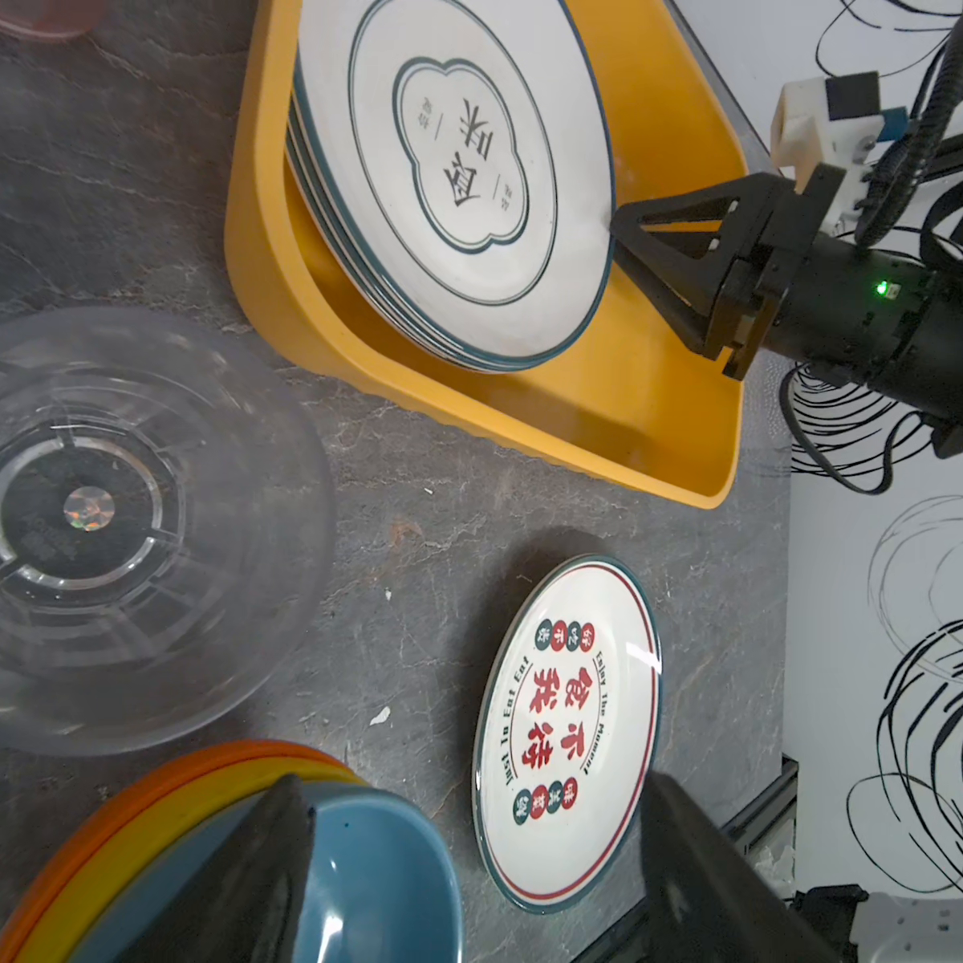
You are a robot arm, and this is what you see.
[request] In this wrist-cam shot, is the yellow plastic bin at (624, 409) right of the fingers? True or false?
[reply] true
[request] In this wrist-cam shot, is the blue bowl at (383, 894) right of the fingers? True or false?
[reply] false
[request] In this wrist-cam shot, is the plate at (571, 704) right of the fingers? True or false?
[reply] true
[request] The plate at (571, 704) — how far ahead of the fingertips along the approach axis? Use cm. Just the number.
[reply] 19.8
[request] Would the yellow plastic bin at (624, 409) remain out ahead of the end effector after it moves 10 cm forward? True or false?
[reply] true
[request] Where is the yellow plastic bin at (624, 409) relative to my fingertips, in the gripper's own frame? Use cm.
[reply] 11.7 to the right, then 4.4 down, then 32.5 forward
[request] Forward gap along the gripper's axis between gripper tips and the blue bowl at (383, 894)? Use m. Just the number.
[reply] 0.040
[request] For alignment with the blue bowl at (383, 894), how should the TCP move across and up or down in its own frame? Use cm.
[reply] 2.8 to the left, then 10.0 down
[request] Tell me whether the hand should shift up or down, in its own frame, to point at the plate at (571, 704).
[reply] down
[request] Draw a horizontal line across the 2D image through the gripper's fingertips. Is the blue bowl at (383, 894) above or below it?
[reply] below
